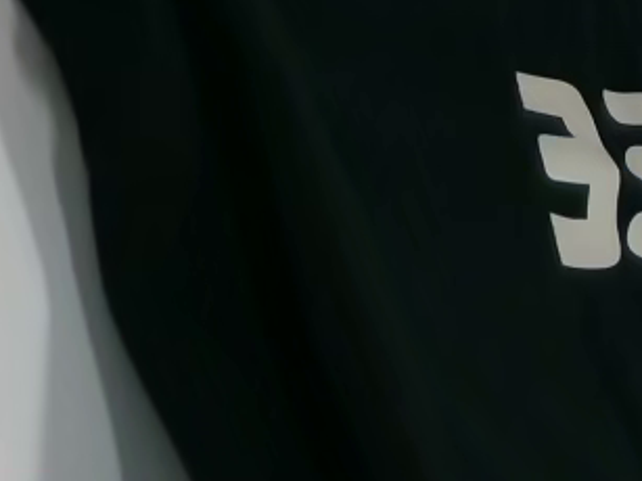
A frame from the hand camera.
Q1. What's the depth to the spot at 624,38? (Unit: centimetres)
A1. Somewhere near 36.4 centimetres.

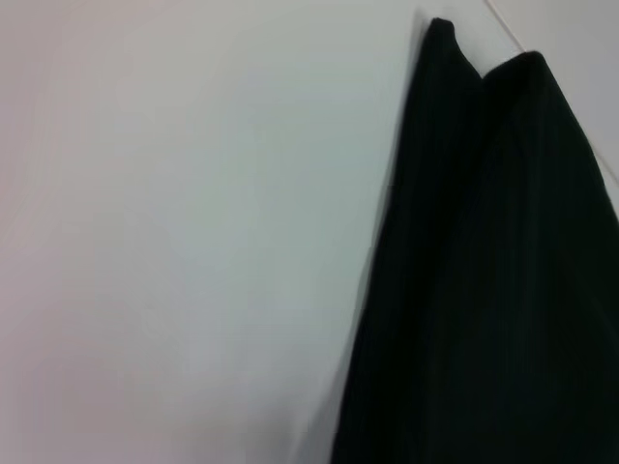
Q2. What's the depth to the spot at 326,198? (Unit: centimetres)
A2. Somewhere near 22.8 centimetres.

